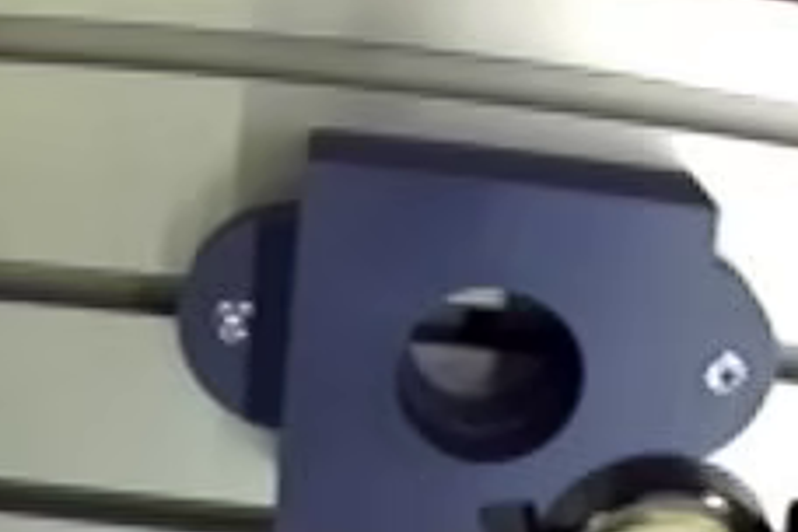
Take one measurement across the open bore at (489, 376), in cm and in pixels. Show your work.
Physical size: about 3.4 cm
Edge pixels: (397, 376), (579, 376)
Size in pixels = 579 - 397 = 182 px
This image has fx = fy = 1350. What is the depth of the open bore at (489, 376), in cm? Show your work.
Depth = focal length * physical size / size in pixels = 1350 * 3.4 / 182 = 25.2 cm
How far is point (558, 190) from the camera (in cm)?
23.3
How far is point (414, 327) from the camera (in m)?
0.262
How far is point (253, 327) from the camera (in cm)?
25.7
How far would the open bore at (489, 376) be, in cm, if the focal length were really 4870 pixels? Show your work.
Depth = focal length * physical size / size in pixels = 4870 * 3.4 / 182 = 91.0 cm
